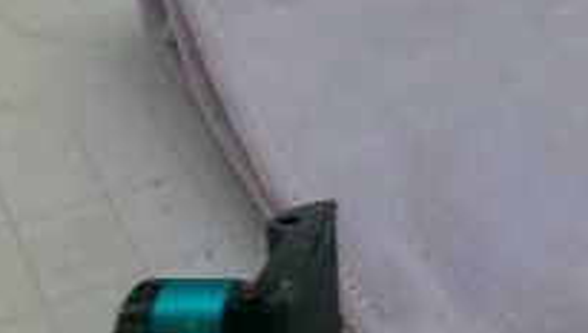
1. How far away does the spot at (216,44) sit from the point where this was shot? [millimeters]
166 millimeters
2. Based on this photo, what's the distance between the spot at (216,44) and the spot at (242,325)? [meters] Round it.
0.11 meters
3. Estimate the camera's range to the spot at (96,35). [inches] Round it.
8 inches
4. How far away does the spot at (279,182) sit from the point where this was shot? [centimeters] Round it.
14 centimeters
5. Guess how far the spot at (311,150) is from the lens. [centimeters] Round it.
16 centimeters
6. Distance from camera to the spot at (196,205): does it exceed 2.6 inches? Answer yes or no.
Yes
